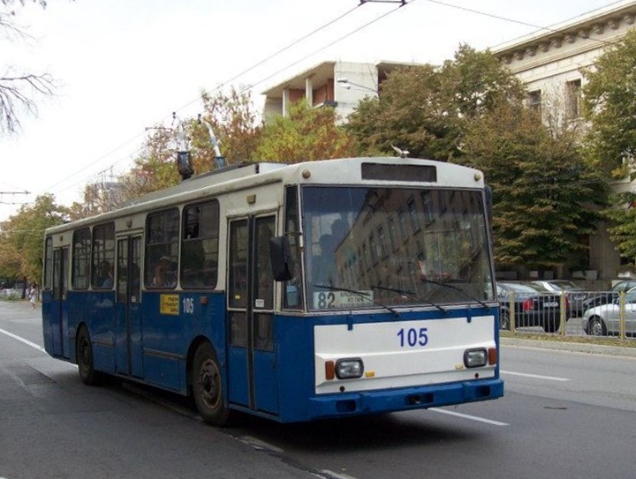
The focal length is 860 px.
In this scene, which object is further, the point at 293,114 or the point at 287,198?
the point at 293,114

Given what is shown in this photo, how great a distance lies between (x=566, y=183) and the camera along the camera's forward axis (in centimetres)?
4045

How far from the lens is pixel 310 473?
7706mm

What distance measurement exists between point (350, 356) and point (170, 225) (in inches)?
152

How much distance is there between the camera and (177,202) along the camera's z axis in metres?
10.9

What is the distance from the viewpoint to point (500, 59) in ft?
160

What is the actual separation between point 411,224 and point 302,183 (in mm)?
1240

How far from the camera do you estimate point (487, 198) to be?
9418 millimetres

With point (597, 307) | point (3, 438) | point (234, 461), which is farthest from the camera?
point (597, 307)

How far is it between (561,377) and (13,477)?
9.61 metres

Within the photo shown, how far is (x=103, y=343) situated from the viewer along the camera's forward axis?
13.5 m

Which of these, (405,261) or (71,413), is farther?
(71,413)

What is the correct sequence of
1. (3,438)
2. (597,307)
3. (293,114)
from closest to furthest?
(3,438) → (597,307) → (293,114)

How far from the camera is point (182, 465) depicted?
8180 mm

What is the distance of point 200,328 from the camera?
32.6ft

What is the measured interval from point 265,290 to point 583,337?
46.6 ft

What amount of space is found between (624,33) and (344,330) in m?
37.8

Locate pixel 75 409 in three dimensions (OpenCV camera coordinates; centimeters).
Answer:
(-337, 237, 1195)

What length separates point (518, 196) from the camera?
133 feet

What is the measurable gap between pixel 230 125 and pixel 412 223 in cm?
3106

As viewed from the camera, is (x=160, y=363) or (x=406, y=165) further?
(x=160, y=363)

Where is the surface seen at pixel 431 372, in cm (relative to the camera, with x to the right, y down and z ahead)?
(115, 135, 871)

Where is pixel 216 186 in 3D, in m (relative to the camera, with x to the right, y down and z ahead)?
(-1.15, -0.60, 9.84)
